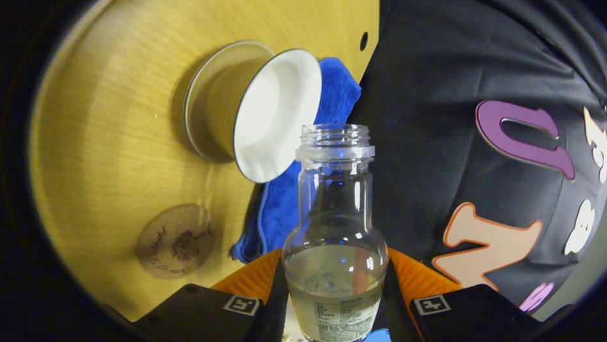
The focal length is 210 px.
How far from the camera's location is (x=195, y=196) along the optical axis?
0.590 ft

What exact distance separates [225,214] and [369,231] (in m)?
0.189

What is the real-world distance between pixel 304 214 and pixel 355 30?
42.4 cm

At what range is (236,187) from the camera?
0.779 feet

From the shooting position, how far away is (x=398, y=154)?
46.0 cm

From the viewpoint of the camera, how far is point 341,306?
0.085 meters

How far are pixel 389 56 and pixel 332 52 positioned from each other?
31.9 cm

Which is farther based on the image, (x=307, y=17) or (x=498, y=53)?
(x=498, y=53)

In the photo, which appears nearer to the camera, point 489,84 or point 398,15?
point 489,84

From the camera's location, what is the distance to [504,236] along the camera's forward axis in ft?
1.022

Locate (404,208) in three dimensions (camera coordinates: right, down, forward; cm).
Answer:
(23.7, 10.7, 44.2)

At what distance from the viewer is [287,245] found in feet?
0.350

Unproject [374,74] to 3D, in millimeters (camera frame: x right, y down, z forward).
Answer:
(191, -311, 495)

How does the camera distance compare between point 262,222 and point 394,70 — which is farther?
point 394,70

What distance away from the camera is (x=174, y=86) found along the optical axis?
0.376ft

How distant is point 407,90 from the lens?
45.2cm

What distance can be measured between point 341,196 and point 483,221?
0.503 m

